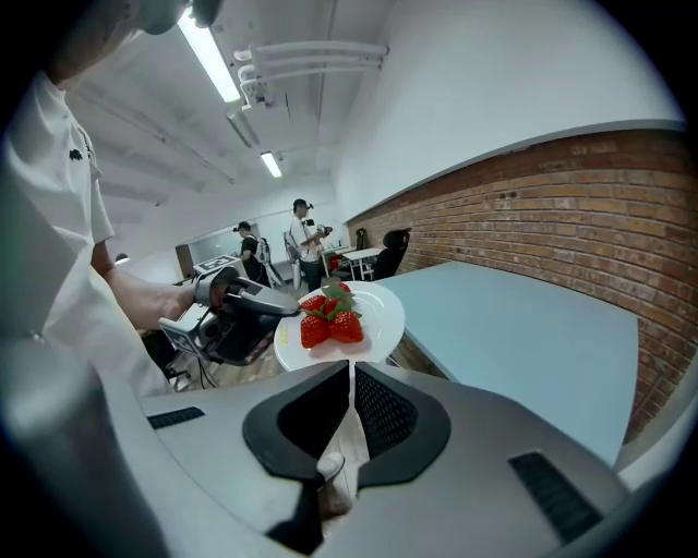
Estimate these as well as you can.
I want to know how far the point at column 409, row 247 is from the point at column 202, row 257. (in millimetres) Straight line: 5106mm.
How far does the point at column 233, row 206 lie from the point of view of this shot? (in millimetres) 3571mm.
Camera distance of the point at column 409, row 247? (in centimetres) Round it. Roughly 169cm from the viewpoint.
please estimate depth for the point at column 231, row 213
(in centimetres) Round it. 359cm or so.
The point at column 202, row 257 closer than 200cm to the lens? No
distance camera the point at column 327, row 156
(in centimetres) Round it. 316cm or so.
